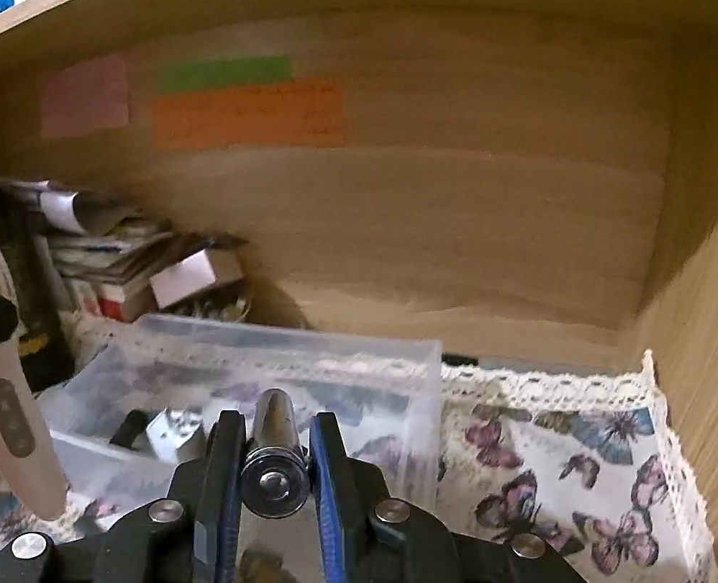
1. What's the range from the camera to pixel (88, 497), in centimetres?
25.3 cm
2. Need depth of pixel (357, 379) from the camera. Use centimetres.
39.9 cm
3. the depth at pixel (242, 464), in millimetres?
101 mm
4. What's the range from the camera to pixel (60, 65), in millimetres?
389 mm
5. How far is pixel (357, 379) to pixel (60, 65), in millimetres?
491 mm
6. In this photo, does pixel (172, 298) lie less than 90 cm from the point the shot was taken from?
Yes
